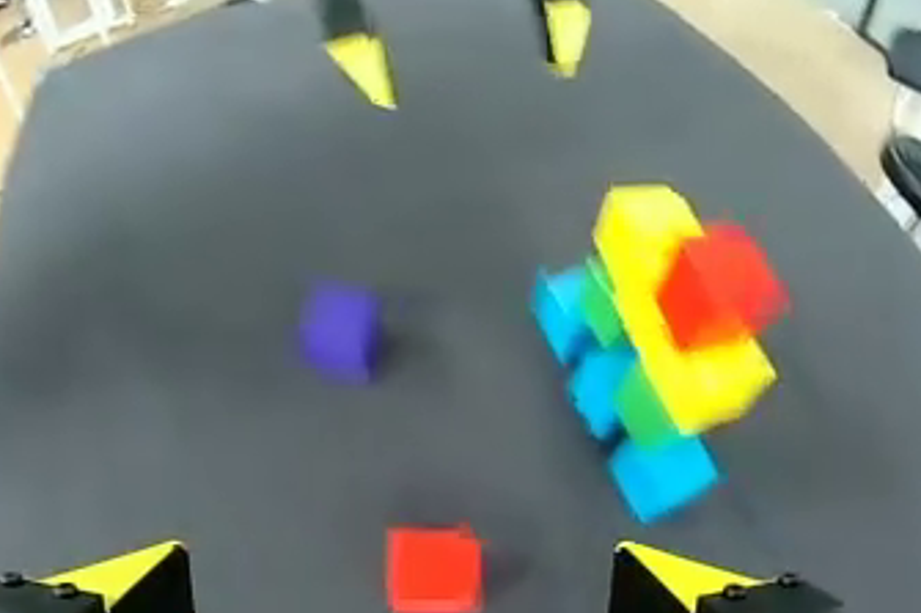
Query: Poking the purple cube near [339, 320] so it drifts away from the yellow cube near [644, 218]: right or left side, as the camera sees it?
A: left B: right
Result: B
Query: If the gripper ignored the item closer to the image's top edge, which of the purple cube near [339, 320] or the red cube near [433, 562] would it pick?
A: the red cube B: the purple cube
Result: A
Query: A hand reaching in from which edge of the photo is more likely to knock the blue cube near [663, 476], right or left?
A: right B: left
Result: A
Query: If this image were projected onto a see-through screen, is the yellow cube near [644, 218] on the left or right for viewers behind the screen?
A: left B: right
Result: A
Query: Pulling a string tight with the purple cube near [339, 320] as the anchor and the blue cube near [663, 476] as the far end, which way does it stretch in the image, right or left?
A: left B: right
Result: B
